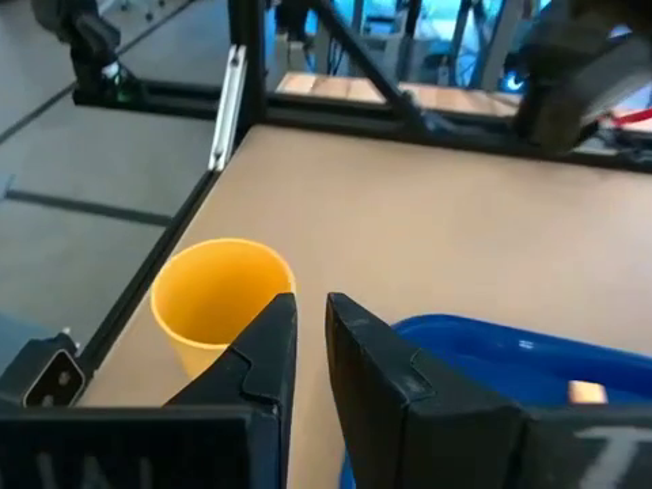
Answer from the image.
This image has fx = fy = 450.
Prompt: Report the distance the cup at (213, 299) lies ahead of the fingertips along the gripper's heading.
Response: 16.6 centimeters

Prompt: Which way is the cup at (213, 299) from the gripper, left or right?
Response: Left

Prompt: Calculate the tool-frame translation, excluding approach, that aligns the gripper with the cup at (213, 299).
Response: 5.4 centimeters to the left / 8.2 centimeters down

